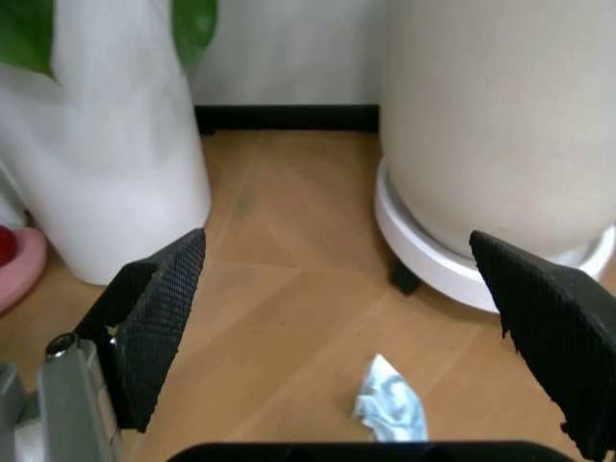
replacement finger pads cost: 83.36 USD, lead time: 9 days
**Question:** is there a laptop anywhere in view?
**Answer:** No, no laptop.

**Question:** Answer this for the image: the surface at (354, 172) closer to the camera than the surface at (281, 239)?
**Answer:** no

**Question:** Let me know the depth of the crumpled blue-white wrapper near (391, 409). A rough figure will do.
**Answer:** approximately 0.44 m

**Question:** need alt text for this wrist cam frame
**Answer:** Two black gripper fingers over a wooden floor with a crumpled light-blue scrap and two pale pots behind.

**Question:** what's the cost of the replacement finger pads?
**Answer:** 83.36 USD

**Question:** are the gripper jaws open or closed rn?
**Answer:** The gripper jaws are open.

**Question:** Tell me how far into the scene the surface at (600, 37) sits, measured from the camera. A rough figure will do.
**Answer:** approximately 0.28 m

**Question:** Need to know how much deeper the surface at (318, 385) is than the surface at (596, 149). A rough figure will do.
**Answer:** approximately 0.17 m

